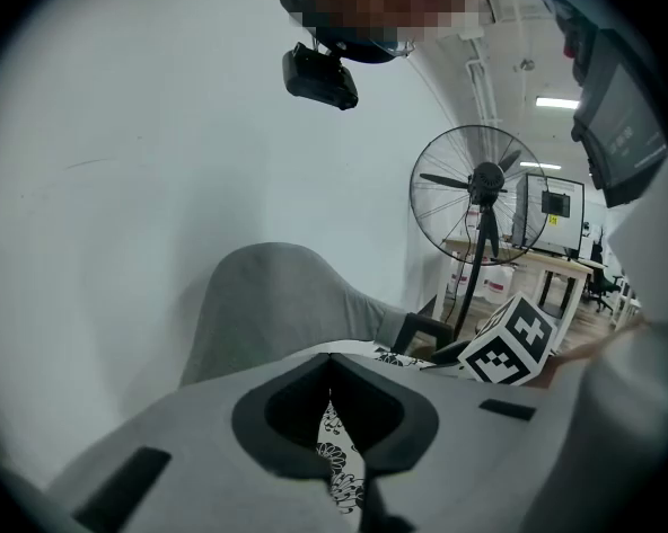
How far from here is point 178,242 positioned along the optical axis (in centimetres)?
27.5

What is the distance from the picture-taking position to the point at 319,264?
432mm

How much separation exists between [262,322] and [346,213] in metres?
0.45

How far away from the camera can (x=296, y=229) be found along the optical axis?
467mm

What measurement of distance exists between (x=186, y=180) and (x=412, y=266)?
3.878ft

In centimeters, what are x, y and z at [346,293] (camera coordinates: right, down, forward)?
(3.5, 7.2, 44.6)

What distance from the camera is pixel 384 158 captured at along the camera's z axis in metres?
0.68

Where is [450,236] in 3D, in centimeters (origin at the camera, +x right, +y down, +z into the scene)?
(67.9, -18.1, 88.2)

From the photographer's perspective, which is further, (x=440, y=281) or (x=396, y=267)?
(x=440, y=281)

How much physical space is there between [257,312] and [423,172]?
3.391 ft

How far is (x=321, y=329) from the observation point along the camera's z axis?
1.417 ft

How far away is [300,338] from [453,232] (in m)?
0.97

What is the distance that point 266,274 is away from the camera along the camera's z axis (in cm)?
34.6

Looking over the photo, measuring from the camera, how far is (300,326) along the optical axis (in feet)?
1.31

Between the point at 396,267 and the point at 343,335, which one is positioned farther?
the point at 396,267

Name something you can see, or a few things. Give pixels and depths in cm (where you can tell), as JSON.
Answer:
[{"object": "chair", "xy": [272, 300], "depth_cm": 35.1}, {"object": "standing fan", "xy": [484, 185]}, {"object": "cushion", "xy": [341, 479]}]

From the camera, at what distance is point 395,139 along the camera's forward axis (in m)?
0.71

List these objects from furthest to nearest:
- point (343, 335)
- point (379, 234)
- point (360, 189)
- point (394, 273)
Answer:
point (394, 273)
point (379, 234)
point (360, 189)
point (343, 335)
